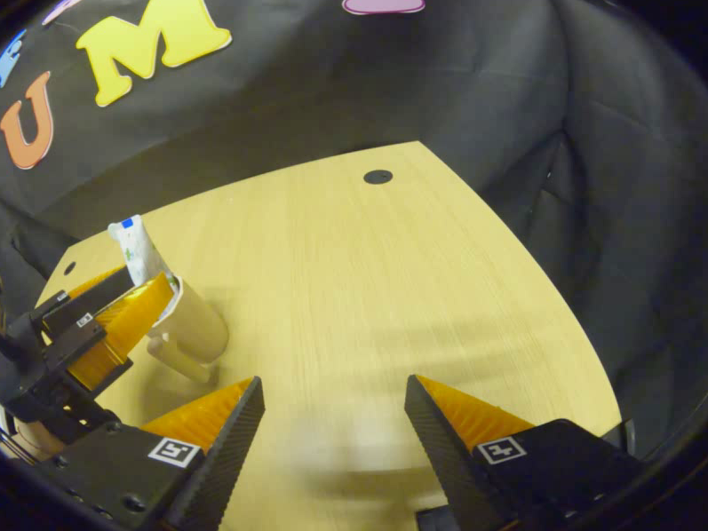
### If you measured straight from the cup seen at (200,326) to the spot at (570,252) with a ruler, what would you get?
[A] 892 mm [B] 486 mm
A

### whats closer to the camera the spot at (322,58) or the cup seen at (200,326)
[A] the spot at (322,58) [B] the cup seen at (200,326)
B

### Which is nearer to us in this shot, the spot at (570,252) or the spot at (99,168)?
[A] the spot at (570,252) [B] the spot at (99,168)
B

